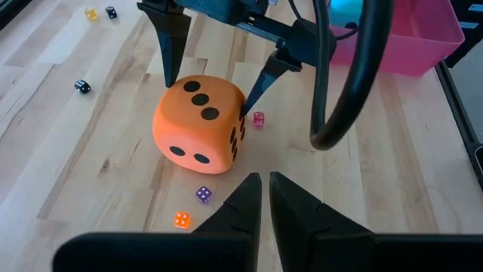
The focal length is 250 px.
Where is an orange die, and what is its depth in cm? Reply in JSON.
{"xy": [198, 125], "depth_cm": 22.8}
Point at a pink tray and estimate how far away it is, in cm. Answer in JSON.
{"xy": [416, 13], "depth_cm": 44.5}
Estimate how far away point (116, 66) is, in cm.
37.4
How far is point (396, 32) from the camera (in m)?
0.43
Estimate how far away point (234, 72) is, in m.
0.37
